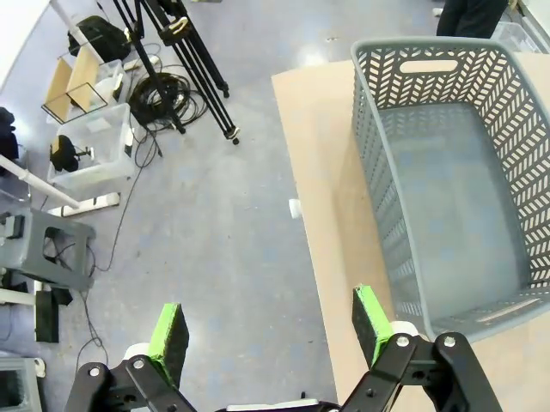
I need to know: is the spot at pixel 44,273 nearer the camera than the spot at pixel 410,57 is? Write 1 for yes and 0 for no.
0

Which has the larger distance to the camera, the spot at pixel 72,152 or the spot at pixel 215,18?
spot at pixel 215,18

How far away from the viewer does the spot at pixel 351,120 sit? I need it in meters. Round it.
0.40

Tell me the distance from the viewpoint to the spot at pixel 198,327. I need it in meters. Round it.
1.20

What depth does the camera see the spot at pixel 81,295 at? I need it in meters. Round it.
1.30

